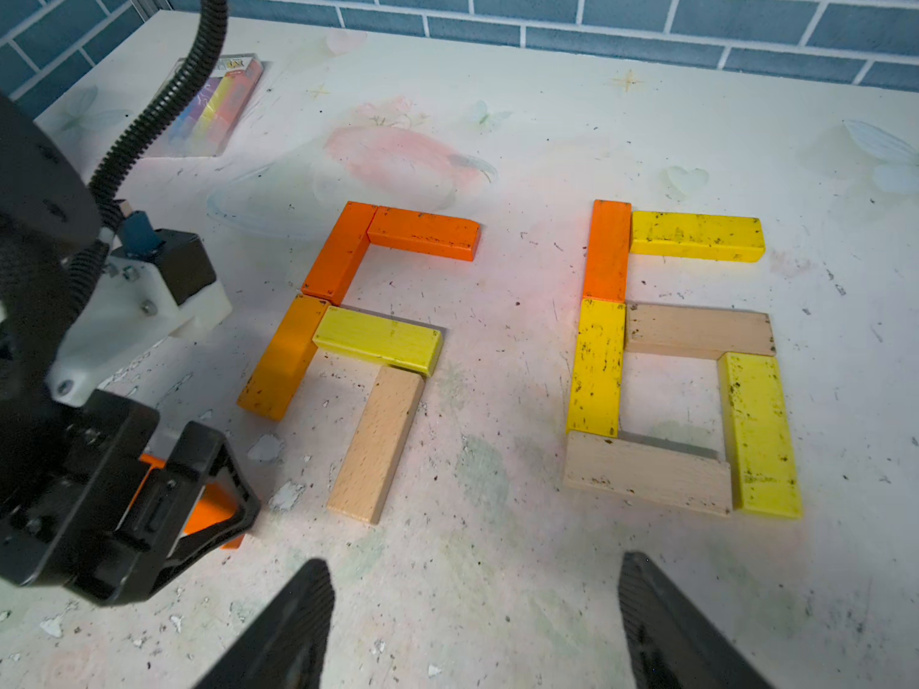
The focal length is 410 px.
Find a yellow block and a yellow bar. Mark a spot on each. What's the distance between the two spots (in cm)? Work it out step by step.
Yellow block: at (760, 452), depth ≈ 23.3 cm
Yellow bar: at (594, 399), depth ≈ 25.6 cm
Gap in the image plane ≈ 9.0 cm
Depth gap = 25.6 - 23.3 = 2.3 cm
Total distance = sqrt(gap in the image plane^2 + depth gap^2) = sqrt(9.0^2 + 2.3^2) = 9.3 cm
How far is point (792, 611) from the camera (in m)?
0.210
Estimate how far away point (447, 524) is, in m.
0.245
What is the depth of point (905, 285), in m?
0.285
